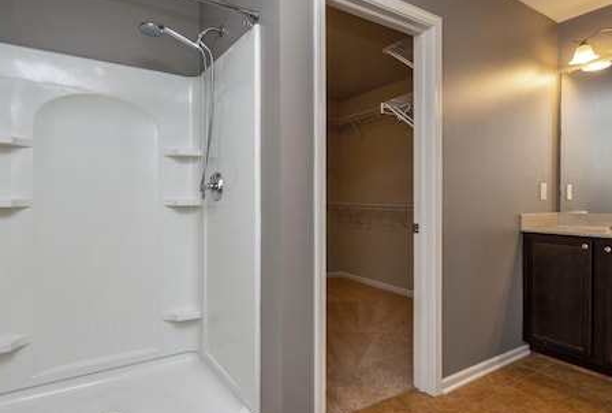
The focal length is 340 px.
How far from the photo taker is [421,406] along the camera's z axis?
1914 millimetres

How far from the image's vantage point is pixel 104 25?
184cm

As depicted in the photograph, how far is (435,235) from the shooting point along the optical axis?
192 cm

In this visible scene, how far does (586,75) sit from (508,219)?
1.26 meters

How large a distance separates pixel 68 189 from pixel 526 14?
3220 millimetres

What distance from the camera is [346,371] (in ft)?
7.42

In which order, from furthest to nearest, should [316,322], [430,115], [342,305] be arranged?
[342,305]
[430,115]
[316,322]

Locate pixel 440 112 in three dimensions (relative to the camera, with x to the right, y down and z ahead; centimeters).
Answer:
(73, -53, 191)

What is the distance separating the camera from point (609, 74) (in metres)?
2.53

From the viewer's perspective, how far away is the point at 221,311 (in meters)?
1.92

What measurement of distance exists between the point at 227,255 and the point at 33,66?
147 centimetres

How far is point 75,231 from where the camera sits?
1855 millimetres

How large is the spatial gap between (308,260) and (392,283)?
9.78 ft

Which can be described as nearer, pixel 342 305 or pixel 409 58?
pixel 409 58

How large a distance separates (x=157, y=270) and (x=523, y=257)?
248cm

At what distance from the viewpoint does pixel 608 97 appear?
2547mm

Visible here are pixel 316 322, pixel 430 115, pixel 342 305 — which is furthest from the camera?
pixel 342 305

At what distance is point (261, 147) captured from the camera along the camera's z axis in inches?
58.9

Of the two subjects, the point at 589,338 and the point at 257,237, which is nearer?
the point at 257,237

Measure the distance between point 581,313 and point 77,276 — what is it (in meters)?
3.05

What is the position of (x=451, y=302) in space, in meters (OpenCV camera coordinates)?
(0.81, 0.54, 2.07)

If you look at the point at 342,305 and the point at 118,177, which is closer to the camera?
the point at 118,177

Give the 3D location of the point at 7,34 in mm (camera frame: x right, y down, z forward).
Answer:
(-1600, -915, 1577)
